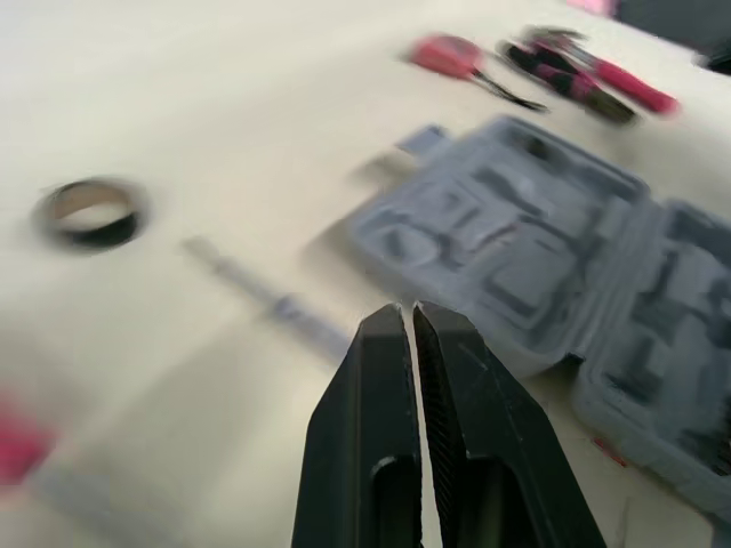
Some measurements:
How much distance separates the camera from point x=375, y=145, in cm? 27.1 centimetres.
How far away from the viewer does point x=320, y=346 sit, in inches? 6.9 inches.
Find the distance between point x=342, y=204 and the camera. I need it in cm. 22.7 centimetres.
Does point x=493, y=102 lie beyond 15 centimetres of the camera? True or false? True.
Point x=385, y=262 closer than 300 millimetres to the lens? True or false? True.
